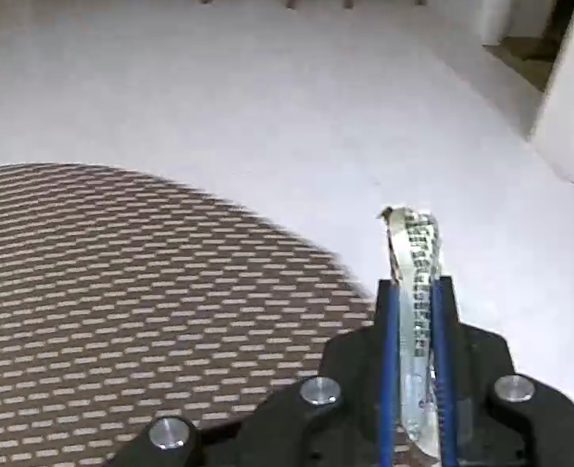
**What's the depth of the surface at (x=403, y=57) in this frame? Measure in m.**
~2.32 m

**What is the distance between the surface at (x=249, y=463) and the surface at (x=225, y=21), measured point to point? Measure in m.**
~2.71 m

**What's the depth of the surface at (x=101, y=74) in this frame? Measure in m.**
~2.01 m

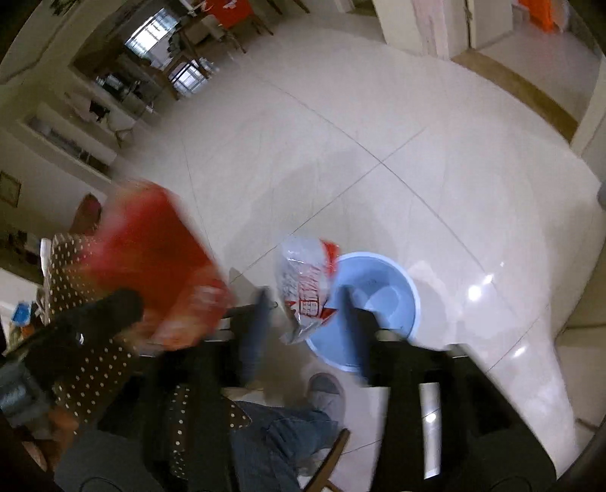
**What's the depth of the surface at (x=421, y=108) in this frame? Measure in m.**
~0.85 m

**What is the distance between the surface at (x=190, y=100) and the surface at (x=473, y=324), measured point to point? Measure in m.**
~2.86 m

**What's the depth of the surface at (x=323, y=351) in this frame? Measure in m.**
~0.44 m

